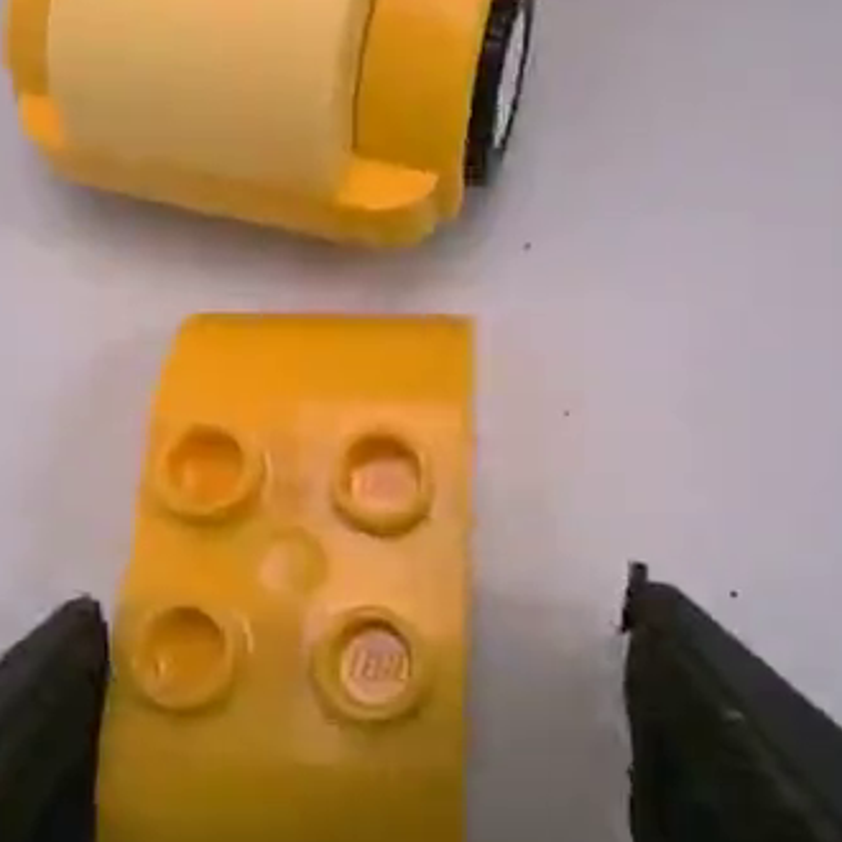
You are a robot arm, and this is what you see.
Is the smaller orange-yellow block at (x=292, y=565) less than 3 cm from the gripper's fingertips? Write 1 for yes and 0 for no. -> 1
